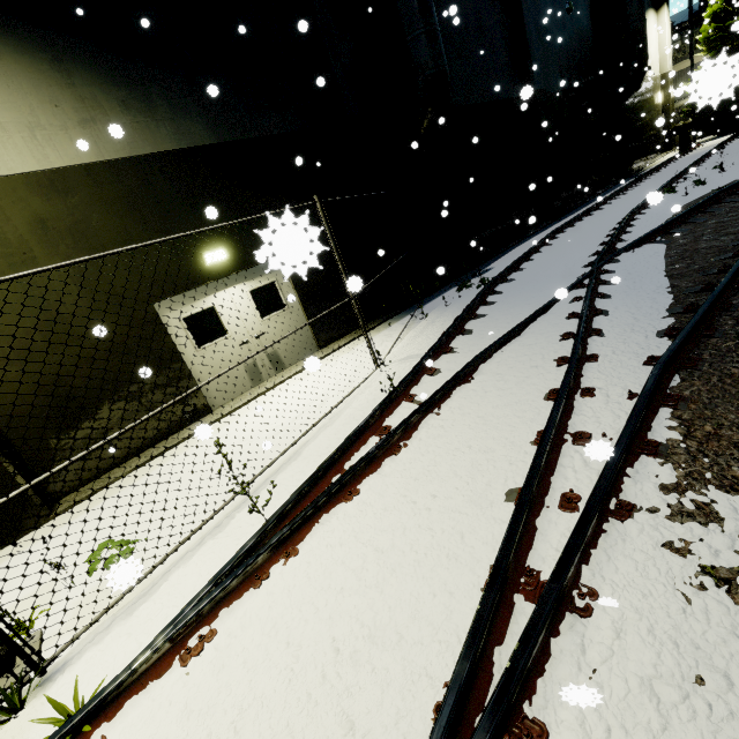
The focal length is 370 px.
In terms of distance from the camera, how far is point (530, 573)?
2311 mm

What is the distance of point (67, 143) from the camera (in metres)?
6.22

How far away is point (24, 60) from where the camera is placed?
584 centimetres

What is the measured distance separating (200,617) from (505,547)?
2321mm

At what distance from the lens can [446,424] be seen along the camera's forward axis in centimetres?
421

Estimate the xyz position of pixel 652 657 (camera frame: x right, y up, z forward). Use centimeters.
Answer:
(137, -139, 179)

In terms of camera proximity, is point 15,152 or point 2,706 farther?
point 15,152

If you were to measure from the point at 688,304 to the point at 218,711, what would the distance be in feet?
21.0

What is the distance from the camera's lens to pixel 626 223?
32.3ft

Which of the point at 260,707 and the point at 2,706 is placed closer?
the point at 260,707

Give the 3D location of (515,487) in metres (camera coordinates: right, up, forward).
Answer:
(1.19, -0.97, 3.01)

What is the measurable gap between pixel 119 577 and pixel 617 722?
2513mm

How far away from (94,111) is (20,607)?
756cm

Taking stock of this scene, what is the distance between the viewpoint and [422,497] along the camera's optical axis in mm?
3312

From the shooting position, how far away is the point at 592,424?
11.0ft

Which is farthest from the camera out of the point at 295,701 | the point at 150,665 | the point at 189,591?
the point at 189,591

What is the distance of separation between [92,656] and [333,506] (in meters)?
2.22

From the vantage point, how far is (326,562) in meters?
2.99

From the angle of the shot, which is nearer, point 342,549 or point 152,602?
point 342,549

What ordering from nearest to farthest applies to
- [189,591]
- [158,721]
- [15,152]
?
[158,721], [189,591], [15,152]

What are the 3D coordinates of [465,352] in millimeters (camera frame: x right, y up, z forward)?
(1518, 264, 5816)

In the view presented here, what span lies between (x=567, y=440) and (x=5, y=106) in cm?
912

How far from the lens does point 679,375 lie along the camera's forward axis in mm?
3652
